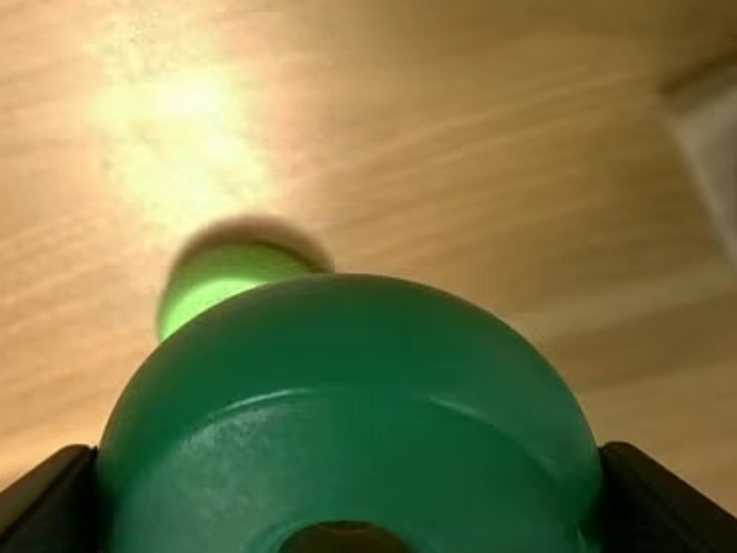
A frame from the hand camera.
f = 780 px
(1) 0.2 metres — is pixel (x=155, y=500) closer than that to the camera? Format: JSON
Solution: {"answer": true}
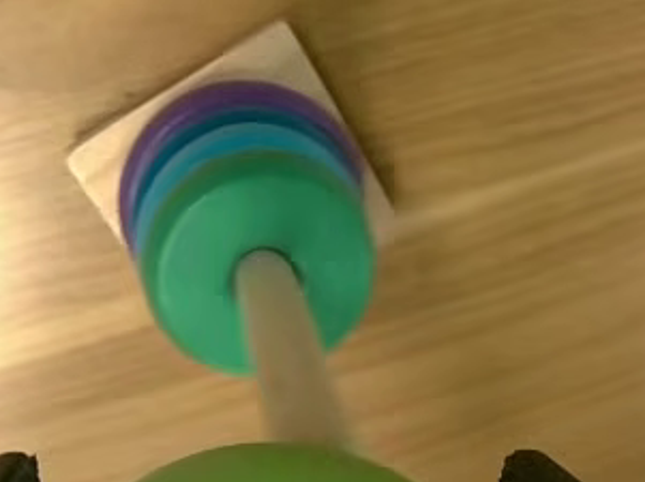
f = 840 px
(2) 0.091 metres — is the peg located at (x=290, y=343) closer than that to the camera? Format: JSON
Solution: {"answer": false}
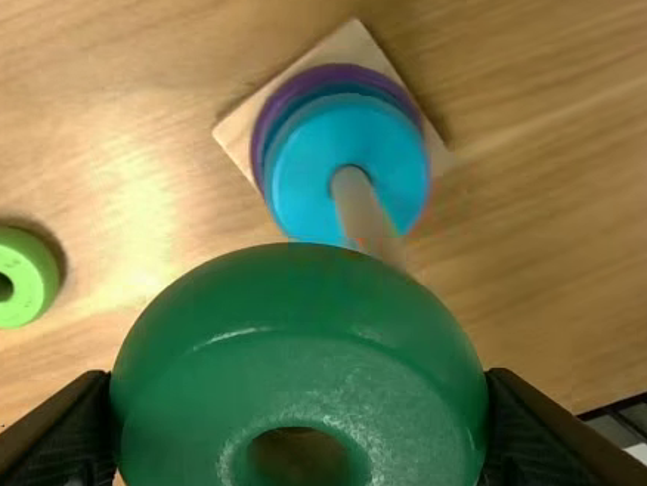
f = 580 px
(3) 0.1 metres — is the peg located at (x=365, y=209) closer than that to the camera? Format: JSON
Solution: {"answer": false}
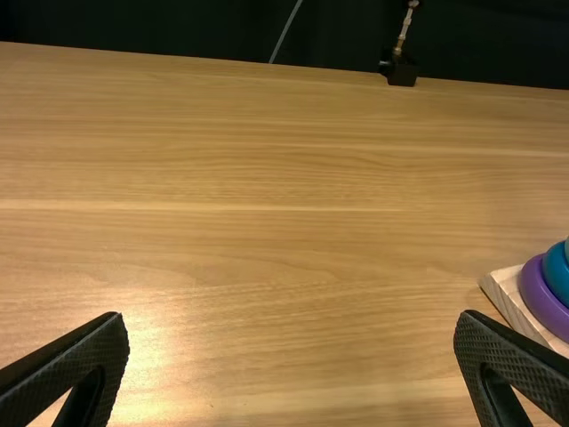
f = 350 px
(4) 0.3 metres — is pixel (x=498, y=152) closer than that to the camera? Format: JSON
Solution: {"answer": false}
